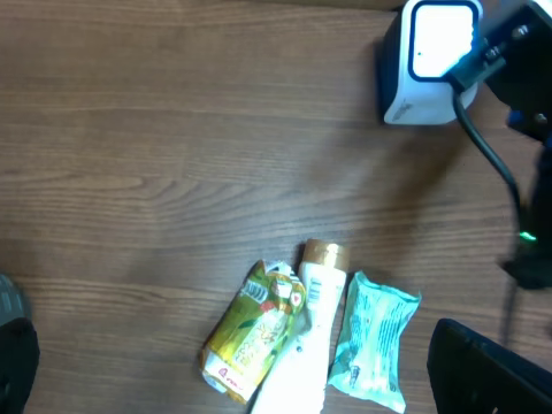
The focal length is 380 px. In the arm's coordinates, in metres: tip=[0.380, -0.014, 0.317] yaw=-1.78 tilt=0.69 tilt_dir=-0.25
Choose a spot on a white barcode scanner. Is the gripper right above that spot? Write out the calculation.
White barcode scanner: pixel (423, 46)
Going straight down, the gripper lands at: (215, 307)
Gap right in the image ≈ 0.222 m
Gap up in the image ≈ 0.276 m
Image right, in the arm's axes = (cos(yaw), sin(yaw)) = (cos(-1.78), sin(-1.78)) = (-0.208, -0.978)
Image up, in the arm's axes = (-sin(yaw), cos(yaw)) = (0.978, -0.208)
Move = gap right × image right + gap up × image up = 0.222 × (-0.208, -0.978) + 0.276 × (0.978, -0.208) = (0.224, -0.275) m
Goal = tip + move = (0.380, -0.014) + (0.224, -0.275) = (0.604, -0.289) m
Length of the move = √(0.224² + (-0.275)²) = 0.355 m
Lined up (within 0.02 m)? 0.355 ≥ 0.02, so no
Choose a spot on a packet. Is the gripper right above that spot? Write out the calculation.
Packet: pixel (246, 340)
Going straight down, the gripper lands at: (215, 307)
Gap right in the image ≈ 0.030 m
Gap up in the image ≈ -0.030 m
Image right, in the arm's axes = (cos(yaw), sin(yaw)) = (cos(-1.78), sin(-1.78)) = (-0.208, -0.978)
Image up, in the arm's axes = (-sin(yaw), cos(yaw)) = (0.978, -0.208)
Move = gap right × image right + gap up × image up = 0.030 × (-0.208, -0.978) + (-0.030) × (0.978, -0.208) = (-0.036, -0.023) m
Goal = tip + move = (0.380, -0.014) + (-0.036, -0.023) = (0.344, -0.037) m
Length of the move = √((-0.036)² + (-0.023)²) = 0.043 m
Lined up (within 0.02 m)? 0.043 ≥ 0.02, so no
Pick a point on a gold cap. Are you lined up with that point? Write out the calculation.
Gold cap: pixel (326, 253)
Going straight down, the gripper lands at: (215, 307)
Gap right in the image ≈ 0.110 m
Gap up in the image ≈ 0.054 m
Image right, in the arm's axes = (cos(yaw), sin(yaw)) = (cos(-1.78), sin(-1.78)) = (-0.208, -0.978)
Image up, in the arm's axes = (-sin(yaw), cos(yaw)) = (0.978, -0.208)
Move = gap right × image right + gap up × image up = 0.110 × (-0.208, -0.978) + 0.054 × (0.978, -0.208) = (0.030, -0.119) m
Goal = tip + move = (0.380, -0.014) + (0.030, -0.119) = (0.410, -0.133) m
Length of the move = √(0.030² + (-0.119)²) = 0.123 m
Lined up (within 0.02 m)? 0.123 ≥ 0.02, so no
